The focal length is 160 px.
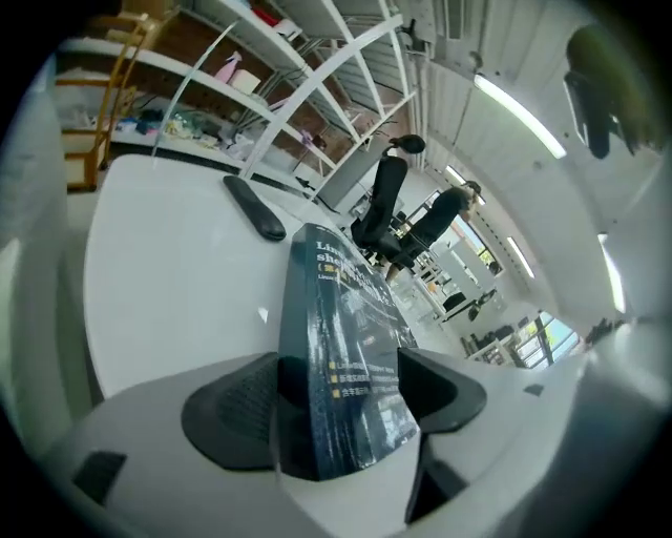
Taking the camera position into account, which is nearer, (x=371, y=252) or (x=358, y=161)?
(x=371, y=252)

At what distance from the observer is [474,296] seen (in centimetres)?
80.1

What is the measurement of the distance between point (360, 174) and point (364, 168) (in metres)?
0.122

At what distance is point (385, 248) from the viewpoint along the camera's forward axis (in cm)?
117.3

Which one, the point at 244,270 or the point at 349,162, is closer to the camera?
the point at 244,270

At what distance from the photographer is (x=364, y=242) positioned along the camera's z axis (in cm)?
121.7

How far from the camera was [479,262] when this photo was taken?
0.797 m

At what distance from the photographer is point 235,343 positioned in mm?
99

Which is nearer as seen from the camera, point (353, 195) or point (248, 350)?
point (248, 350)

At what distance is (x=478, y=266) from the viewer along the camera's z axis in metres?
0.800

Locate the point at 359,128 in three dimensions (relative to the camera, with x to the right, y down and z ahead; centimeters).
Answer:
(32.3, -215.5, 192.6)

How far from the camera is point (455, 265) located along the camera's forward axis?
879mm

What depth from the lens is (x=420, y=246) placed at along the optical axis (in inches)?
42.75

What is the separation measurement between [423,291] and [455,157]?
3.356 metres

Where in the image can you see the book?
(348,357)

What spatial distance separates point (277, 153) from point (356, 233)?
150.7 cm

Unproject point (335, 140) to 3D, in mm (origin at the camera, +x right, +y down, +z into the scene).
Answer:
(-44, -1968, 2002)

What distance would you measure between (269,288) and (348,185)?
2700 mm
